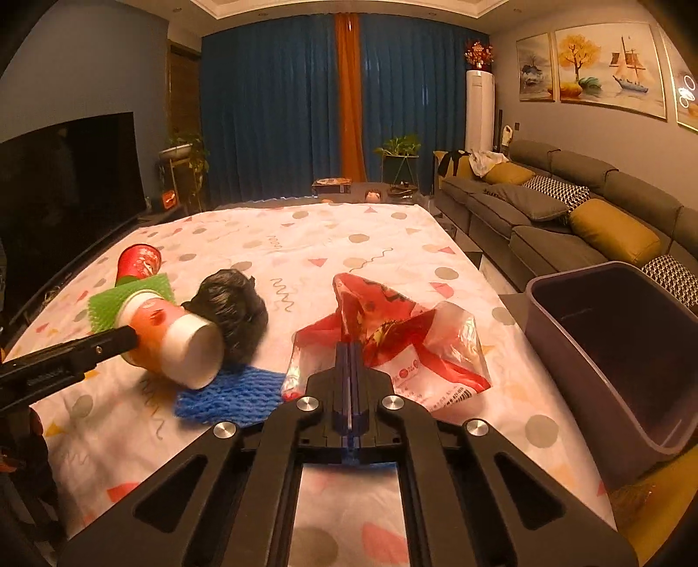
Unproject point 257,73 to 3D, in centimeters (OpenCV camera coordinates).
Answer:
(-107.4, -253.1, 234.3)

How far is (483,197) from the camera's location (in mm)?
1709

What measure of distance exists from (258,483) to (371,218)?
496mm

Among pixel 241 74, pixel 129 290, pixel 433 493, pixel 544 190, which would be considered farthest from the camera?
pixel 241 74

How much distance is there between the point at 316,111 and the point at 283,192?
3.595 ft

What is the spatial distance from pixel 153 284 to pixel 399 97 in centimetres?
331.9

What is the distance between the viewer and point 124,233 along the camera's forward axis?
137.4 centimetres

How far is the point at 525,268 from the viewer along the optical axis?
1.22 meters

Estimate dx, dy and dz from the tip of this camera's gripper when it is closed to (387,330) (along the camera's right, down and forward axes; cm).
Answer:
(2.3, -0.9, 3.1)

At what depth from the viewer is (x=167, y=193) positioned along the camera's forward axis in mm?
1721

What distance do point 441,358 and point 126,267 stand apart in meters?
0.37

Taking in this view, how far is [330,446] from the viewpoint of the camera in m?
0.07

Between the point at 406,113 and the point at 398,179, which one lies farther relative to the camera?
the point at 406,113

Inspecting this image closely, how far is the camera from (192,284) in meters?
0.33

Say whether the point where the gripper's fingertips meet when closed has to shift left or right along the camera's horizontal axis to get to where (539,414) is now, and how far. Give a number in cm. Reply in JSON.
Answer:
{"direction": "right", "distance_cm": 15.0}

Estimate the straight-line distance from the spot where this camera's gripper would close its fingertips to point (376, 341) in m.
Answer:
0.03

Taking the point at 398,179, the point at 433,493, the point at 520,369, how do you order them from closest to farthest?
the point at 433,493, the point at 520,369, the point at 398,179

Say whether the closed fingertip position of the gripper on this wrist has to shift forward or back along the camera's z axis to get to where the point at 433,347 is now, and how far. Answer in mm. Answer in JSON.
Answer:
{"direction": "forward", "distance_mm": 30}

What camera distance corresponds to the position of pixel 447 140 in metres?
2.84

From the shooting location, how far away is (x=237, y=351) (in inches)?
8.11

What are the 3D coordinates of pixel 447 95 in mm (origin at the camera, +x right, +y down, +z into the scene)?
(1225, -2328, 2536)

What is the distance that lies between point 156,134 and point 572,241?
3337mm

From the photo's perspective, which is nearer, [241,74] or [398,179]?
[398,179]

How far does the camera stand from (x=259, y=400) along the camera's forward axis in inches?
6.83

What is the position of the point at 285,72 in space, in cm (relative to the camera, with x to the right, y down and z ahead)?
(-71.8, -250.1, 236.7)

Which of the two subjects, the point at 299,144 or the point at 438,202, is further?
the point at 299,144

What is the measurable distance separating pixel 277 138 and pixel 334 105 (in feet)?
2.58
